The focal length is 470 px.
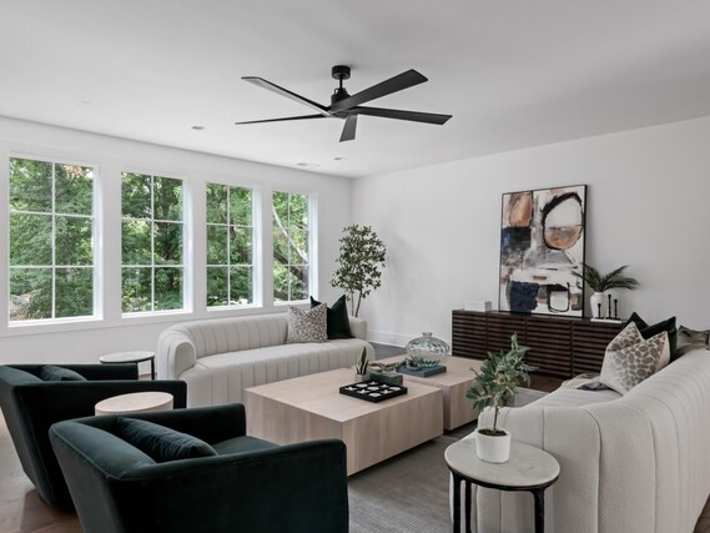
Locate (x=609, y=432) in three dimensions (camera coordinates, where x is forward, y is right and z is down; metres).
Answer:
(1.73, 0.92, 0.60)

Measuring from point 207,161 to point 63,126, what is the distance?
1.70 m

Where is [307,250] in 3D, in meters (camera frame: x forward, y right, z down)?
(7.52, -0.75, -0.26)

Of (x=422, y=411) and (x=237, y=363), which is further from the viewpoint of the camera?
(x=237, y=363)

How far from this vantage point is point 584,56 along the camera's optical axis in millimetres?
3218

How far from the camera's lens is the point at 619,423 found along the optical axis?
1.73 m

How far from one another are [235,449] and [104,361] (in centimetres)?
231

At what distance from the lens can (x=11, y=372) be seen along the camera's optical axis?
2481 millimetres

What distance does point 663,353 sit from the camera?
269 cm

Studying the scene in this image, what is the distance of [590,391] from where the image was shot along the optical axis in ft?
9.93

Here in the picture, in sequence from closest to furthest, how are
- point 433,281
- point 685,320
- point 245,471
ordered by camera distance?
1. point 245,471
2. point 685,320
3. point 433,281

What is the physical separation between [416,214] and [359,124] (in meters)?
2.53

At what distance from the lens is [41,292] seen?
4.94 meters

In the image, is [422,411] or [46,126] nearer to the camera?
[422,411]

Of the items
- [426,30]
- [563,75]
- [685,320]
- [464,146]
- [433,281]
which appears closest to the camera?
[426,30]

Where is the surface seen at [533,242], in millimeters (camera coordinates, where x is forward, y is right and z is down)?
(5755, 2161, -288)

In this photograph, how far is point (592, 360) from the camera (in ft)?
16.1

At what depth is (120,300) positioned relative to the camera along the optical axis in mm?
5358

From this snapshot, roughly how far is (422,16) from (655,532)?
2.68m

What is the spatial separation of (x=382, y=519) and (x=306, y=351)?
235 centimetres

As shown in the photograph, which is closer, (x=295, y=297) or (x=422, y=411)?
(x=422, y=411)

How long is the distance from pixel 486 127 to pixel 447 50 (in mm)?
1983

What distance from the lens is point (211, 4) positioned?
2534 mm
